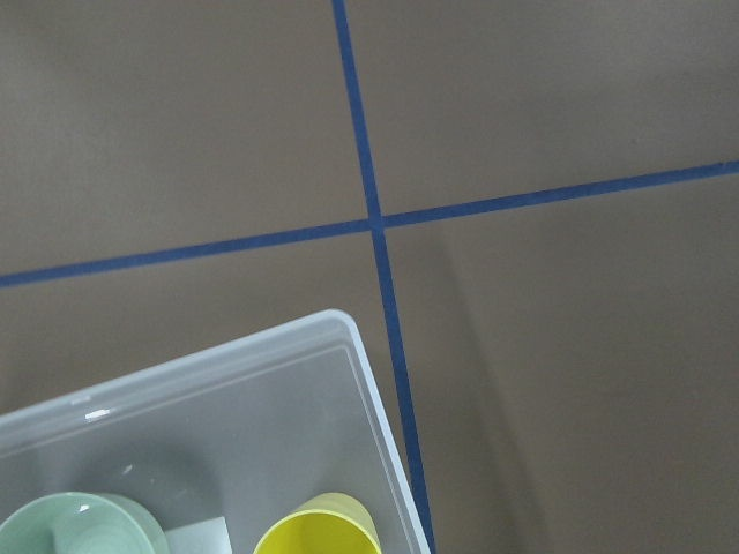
- Estimate the distance between the camera and the spot at <584, 29>.
A: 16.7 inches
B: 74.6 inches
C: 7.9 inches
D: 35.3 inches
- A
- Along the viewing direction, how far away is the spot at <158, 214>?
A: 16.3 inches
B: 28.3 inches
- A
- distance from camera to the spot at <595, 117>?
A: 31.1 inches
B: 16.2 inches
C: 8.5 inches
D: 4.4 inches
- B
- Estimate the distance between the camera and the spot at <20, 92>.
A: 17.1 inches
B: 7.8 inches
- A
